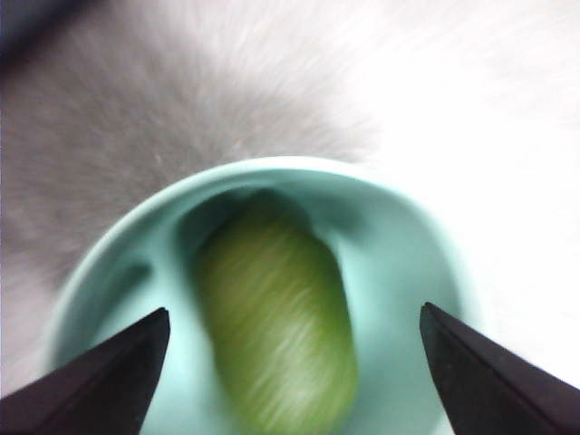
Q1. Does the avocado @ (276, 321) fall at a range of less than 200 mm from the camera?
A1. Yes.

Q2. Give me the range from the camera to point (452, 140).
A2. 174 mm.

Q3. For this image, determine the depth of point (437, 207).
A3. 177 mm.

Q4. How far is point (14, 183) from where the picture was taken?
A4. 139 mm.

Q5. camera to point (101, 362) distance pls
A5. 90 mm.

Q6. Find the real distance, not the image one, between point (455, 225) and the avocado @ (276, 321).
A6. 100 mm.

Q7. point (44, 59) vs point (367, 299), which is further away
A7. Point (367, 299).

